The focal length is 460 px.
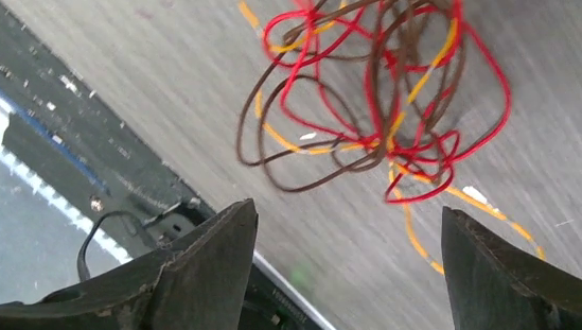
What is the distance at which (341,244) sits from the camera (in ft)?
0.88

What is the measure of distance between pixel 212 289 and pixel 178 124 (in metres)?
0.16

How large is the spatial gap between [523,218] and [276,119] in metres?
0.13

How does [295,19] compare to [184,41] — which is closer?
[295,19]

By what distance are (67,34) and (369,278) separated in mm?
212

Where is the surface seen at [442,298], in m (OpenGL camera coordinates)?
(0.089, -0.079, -0.260)

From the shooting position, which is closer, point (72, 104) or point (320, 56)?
point (320, 56)

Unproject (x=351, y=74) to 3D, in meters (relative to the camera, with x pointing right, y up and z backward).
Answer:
(0.026, 0.039, -0.196)

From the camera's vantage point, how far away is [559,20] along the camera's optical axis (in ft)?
0.48

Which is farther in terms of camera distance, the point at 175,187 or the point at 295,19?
the point at 175,187

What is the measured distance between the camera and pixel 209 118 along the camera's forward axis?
247 mm

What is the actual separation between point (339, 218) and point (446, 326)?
0.333ft

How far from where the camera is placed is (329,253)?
0.28 metres

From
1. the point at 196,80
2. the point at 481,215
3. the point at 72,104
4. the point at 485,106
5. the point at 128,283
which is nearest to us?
the point at 128,283

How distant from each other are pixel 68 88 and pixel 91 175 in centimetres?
6.5

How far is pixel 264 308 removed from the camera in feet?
1.03

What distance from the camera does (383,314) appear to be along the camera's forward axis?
293 mm

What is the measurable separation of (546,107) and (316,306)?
20.9cm

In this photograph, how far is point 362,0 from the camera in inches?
6.29

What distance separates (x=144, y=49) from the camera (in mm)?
235

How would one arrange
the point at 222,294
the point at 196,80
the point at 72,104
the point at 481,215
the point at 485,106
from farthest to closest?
the point at 72,104 > the point at 196,80 > the point at 481,215 > the point at 485,106 > the point at 222,294

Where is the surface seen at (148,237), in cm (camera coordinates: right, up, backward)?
(-9.4, -4.9, -32.6)

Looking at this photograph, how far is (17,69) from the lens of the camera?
0.939 ft
